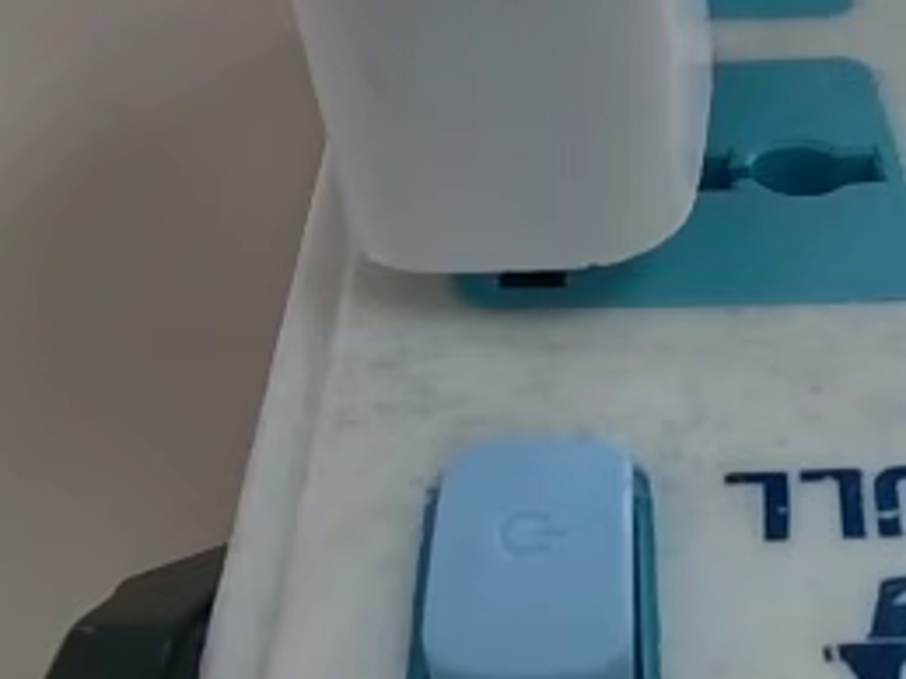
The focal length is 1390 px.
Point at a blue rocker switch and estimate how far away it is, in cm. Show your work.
Pixel: (533, 586)
Edge pixels: (421, 584), (638, 584)
Span in the image = 638 - 421 = 217 px
Physical span ≈ 1.1 cm
Distance = focal length * physical span / span in the image = 1390 * 1.1 / 217 = 7.0 cm
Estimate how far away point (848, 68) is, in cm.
11.7
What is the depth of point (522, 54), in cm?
8.0
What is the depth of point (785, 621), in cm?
7.5
